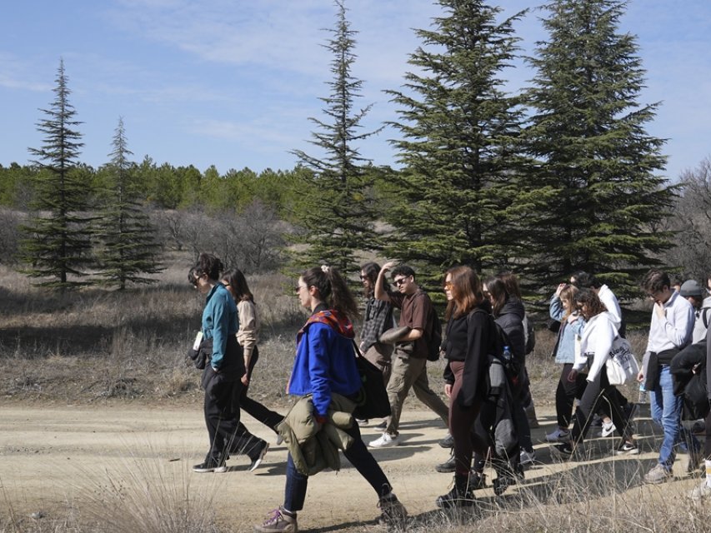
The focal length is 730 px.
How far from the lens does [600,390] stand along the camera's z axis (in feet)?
26.4

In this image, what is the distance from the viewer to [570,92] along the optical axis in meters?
27.5

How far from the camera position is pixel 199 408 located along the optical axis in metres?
11.5

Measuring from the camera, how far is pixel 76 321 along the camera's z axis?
2724cm

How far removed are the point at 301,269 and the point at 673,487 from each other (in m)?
23.8

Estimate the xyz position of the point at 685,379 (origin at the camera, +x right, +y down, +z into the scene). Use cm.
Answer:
(320, 110, 698)

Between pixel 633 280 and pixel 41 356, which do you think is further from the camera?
pixel 633 280

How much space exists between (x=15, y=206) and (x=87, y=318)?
43.2 m

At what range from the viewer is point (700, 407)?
6792mm

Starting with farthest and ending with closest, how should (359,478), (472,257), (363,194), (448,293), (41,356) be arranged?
(363,194), (472,257), (41,356), (359,478), (448,293)

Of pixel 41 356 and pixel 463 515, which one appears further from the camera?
pixel 41 356

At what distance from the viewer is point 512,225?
88.2 ft

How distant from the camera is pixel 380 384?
19.0 feet

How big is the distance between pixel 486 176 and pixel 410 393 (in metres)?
14.7

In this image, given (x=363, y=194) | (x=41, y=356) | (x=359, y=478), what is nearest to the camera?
(x=359, y=478)

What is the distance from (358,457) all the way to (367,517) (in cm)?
83

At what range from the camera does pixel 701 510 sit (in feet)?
16.8

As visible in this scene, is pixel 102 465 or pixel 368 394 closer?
pixel 368 394

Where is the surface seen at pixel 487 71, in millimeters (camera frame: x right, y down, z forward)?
(4457, -6608, 24612)

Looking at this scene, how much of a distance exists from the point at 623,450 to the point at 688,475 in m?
1.38

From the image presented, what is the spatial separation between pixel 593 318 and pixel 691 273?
2825cm

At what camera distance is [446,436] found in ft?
29.9

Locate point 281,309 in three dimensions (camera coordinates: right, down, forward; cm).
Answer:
(-304, 177, 3038)
